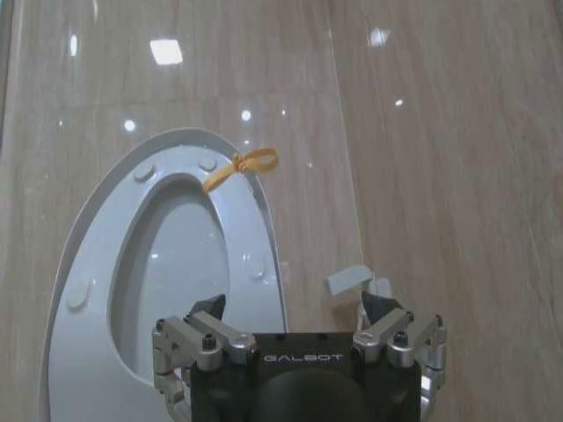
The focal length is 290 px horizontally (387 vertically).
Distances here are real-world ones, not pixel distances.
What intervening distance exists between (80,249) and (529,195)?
0.670 m

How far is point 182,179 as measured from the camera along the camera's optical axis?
1.911ft

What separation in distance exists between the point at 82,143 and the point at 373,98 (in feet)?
2.760

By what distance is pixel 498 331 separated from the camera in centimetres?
37.2

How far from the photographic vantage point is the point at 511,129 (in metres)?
0.338

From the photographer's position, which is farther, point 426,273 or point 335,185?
point 335,185

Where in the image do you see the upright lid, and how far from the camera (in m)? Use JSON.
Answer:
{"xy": [168, 264], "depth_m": 0.548}

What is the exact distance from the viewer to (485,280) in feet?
1.276

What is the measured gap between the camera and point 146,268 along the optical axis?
54.1cm

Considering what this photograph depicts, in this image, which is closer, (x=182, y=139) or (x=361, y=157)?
(x=182, y=139)

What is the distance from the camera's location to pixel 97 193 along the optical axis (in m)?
0.555

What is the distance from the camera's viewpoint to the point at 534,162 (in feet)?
1.025

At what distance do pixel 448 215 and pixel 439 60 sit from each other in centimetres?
19.2

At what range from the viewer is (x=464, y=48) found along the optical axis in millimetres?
404

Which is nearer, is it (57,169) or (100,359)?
(100,359)

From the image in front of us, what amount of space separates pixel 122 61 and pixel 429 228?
968mm

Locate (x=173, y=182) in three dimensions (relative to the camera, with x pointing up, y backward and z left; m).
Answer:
(0.054, -0.582, 0.230)

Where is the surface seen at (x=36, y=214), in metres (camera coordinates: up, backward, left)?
(0.005, -0.767, 0.687)
